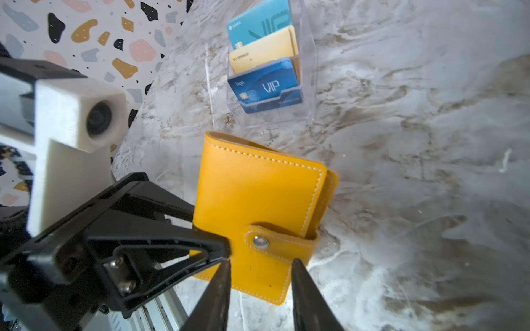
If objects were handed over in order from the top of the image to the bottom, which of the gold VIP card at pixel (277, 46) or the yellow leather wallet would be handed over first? the gold VIP card
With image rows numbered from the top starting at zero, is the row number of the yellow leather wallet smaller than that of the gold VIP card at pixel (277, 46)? no
